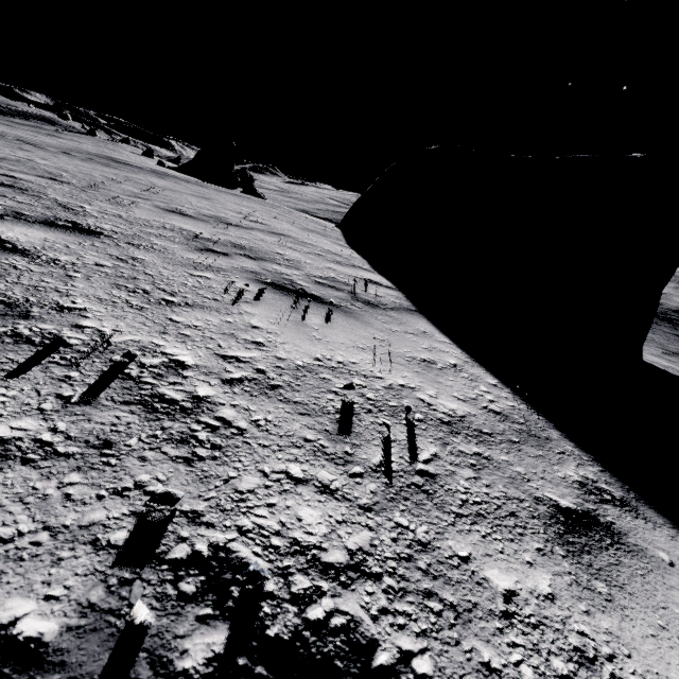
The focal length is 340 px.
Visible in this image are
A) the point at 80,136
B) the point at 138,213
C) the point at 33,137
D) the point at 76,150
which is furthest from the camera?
the point at 80,136

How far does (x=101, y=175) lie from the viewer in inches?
331

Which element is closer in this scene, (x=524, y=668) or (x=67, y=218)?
(x=524, y=668)

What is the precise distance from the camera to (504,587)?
1.03m

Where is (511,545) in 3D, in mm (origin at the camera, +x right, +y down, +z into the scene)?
(604, 723, 1189)

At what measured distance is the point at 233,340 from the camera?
2057 millimetres

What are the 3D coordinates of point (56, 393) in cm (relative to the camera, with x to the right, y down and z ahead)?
(-102, 19, 123)

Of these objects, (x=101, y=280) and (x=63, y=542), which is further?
(x=101, y=280)

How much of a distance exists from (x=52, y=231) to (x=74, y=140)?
47464 millimetres

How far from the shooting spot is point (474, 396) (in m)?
2.32

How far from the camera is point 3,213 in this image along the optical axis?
3174mm

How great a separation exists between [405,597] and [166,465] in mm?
801

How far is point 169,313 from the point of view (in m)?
2.15

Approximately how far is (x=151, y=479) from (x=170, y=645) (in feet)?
1.46

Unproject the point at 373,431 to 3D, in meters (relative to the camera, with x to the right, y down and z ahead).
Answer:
(0.16, 0.43, 1.58)

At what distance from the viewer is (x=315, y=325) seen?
2.75 meters

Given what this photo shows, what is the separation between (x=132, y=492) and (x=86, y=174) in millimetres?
9770

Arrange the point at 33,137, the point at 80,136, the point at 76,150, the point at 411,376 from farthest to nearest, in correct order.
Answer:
the point at 80,136, the point at 33,137, the point at 76,150, the point at 411,376

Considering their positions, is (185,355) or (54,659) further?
(185,355)

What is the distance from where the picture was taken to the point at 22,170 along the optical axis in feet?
20.4

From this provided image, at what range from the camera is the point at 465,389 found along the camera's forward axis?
2.37 m

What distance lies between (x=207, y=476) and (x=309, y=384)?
799mm

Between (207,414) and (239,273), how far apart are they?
98.5 inches
